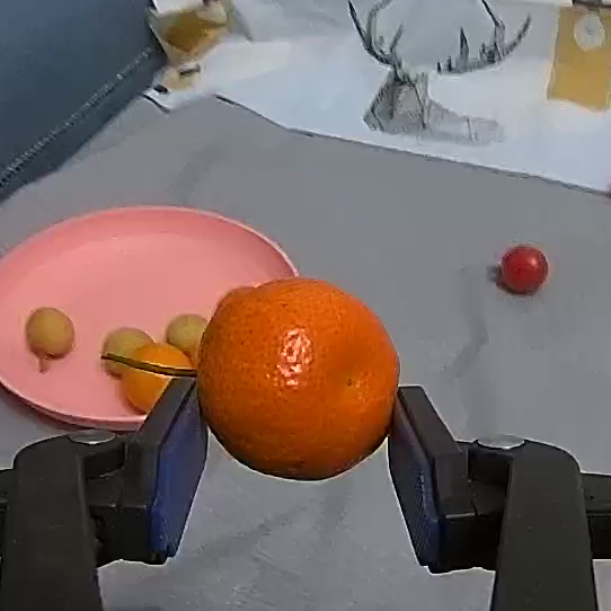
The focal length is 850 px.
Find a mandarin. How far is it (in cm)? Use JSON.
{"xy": [297, 375], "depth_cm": 13.0}
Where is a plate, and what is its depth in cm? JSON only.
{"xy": [126, 257], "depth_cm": 54.8}
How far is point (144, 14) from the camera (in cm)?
77.3
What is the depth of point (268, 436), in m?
0.129
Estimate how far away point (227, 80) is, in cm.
79.3
